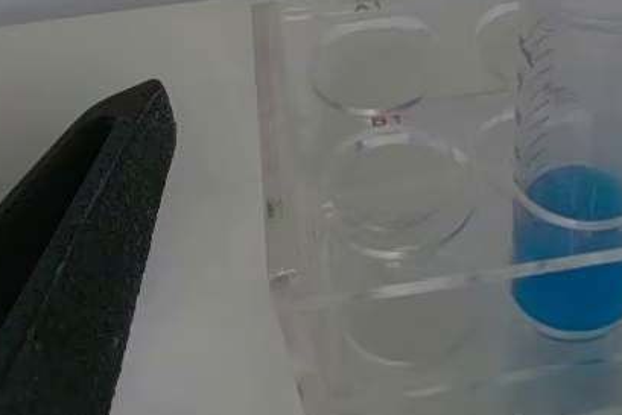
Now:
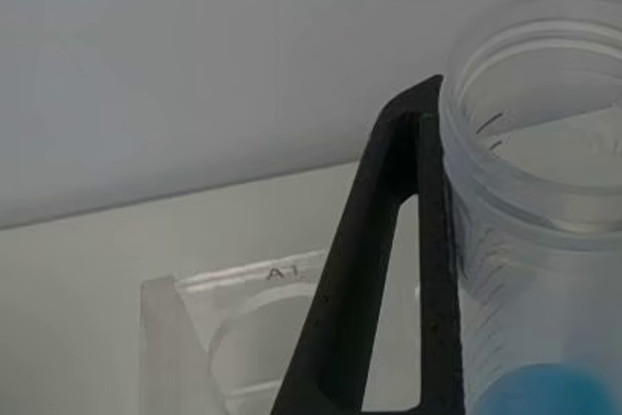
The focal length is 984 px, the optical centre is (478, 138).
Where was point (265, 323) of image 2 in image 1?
[355, 45]
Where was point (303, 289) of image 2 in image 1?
[379, 23]
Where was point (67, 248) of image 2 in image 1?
[145, 40]
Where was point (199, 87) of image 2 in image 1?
out of view
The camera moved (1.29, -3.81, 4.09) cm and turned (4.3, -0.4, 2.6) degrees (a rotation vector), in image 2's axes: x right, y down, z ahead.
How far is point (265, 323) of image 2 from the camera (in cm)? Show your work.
Same point in image 1: (355, 45)
Lens distortion: small
Corrected for the turn = (355, 45) rotated by (-4.3, 0.4, -2.6) degrees = (360, 125)
Parallax in y = 125 - 323 = -198 px
Pixels from centre = 125 - 138 = -13 px
Depth = (focal length * move down - pixels from centre * move ahead) / parallax = (984 * (-3.81) - (-13) * 4.09) / (-198) = (-3749.04 - (-53.17)) / (-198) = -3695.87 / (-198) = 18.7 cm
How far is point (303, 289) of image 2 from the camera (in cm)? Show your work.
Same point in image 1: (379, 23)
Lens distortion: small
Corrected for the turn = (379, 23) rotated by (-4.3, 0.4, -2.6) degrees = (383, 102)
Parallax in y = 102 - 289 = -187 px
Pixels from centre = 102 - 138 = -36 px
Depth = (focal length * move down - pixels from centre * move ahead) / parallax = (984 * (-3.81) - (-36) * 4.09) / (-187) = (-3749.04 - (-147.24)) / (-187) = -3601.8 / (-187) = 19.3 cm
